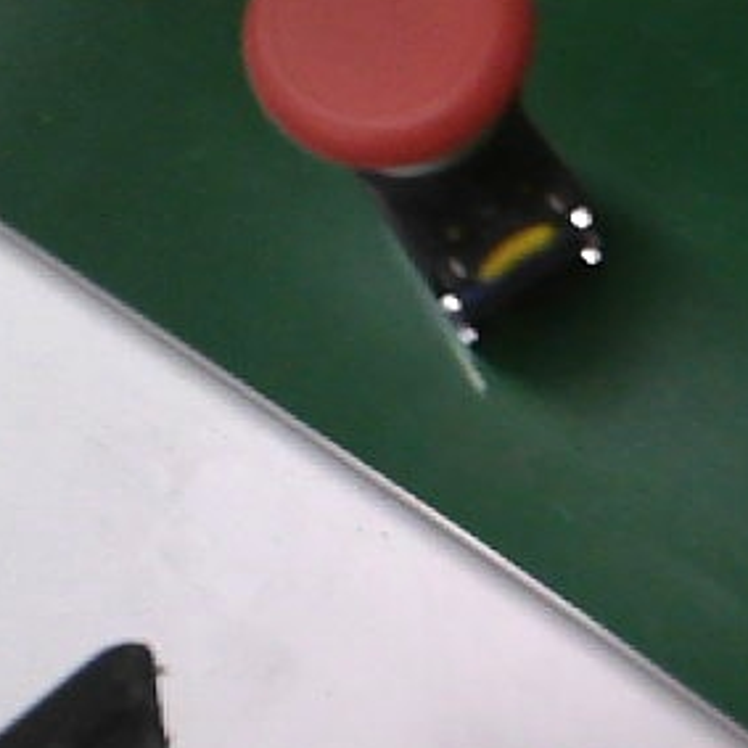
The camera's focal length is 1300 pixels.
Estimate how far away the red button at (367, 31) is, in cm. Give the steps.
True span ~ 3.8 cm
Edges: (244, 31), (532, 31)
Span in pixels = 532 - 244 = 288 px
Distance from the camera = focal length * true span / span in pixels = 1300 * 3.8 / 288 = 17.2 cm
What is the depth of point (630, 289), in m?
0.233
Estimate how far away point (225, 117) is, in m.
0.253
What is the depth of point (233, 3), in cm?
26.0
